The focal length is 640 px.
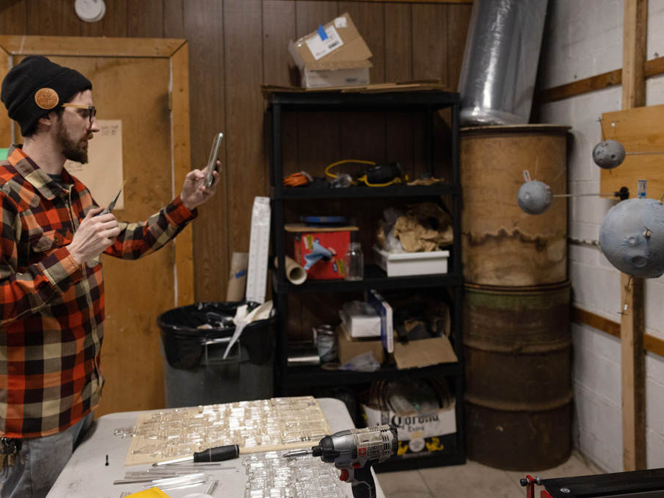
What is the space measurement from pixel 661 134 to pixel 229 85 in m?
1.99

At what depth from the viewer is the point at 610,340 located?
9.15 ft

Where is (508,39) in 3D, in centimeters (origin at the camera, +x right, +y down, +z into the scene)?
(82, -98, 294)

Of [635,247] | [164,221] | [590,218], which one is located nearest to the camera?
[635,247]

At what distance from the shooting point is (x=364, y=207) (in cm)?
333

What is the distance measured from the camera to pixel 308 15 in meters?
3.25

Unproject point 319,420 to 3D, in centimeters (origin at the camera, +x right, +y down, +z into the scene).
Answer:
(-3, 46, 172)

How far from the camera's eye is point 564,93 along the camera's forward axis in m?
3.09

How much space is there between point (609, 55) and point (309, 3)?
1.48 meters

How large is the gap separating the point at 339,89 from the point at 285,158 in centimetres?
55

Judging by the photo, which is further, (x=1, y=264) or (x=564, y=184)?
(x=564, y=184)

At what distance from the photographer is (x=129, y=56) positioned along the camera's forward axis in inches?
123

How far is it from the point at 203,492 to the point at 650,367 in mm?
1947

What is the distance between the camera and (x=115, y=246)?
6.93 ft

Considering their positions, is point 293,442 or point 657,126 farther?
point 657,126

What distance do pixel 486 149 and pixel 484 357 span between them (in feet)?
3.20

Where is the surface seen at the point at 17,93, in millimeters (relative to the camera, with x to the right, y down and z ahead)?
(-835, -414, 1744)

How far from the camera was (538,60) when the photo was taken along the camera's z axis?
3.20 m

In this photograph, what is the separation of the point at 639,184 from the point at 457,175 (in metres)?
1.28

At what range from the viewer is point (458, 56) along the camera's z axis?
11.0 ft

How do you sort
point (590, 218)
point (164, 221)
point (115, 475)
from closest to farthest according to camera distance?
point (115, 475) < point (164, 221) < point (590, 218)

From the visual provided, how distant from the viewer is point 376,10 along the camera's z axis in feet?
10.8

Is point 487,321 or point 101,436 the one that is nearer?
point 101,436
